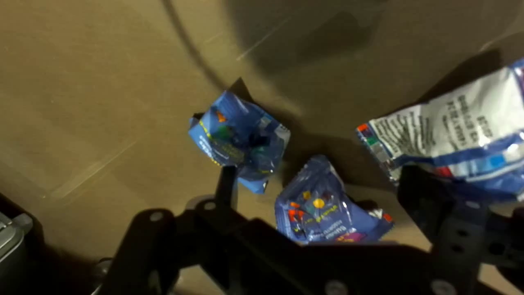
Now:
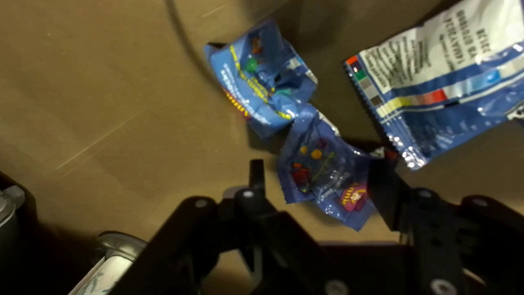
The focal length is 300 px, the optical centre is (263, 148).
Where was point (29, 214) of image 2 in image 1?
[37, 238]
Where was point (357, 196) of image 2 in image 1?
hidden
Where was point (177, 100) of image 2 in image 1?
[163, 159]
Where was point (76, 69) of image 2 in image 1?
[77, 128]
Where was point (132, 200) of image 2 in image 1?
hidden
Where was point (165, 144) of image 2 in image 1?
[155, 192]
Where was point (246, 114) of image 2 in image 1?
moved
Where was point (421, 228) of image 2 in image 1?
on the gripper
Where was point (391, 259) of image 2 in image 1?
on the gripper
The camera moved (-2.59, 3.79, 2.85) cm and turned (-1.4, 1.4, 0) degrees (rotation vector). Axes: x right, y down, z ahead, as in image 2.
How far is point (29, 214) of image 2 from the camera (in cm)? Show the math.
In image 1: (37, 238)
Lens distortion: small
With the camera's turn undone = (37, 238) rotated by (1.4, -1.4, 0) degrees = (27, 232)
Shift in y = 232 − 214 = 18 px
Pixels from centre = 232 − 148 = 84 px
Depth = (focal length × move down − pixels from centre × move ahead) / shift = (300 × 3.79 − 84 × 2.85) / 18 = (1137 − 239.4) / 18 = 897.6 / 18 = 49.9 cm
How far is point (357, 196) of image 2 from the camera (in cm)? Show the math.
In image 1: hidden, so can't triangulate
Estimated depth ≈ 18.5 cm
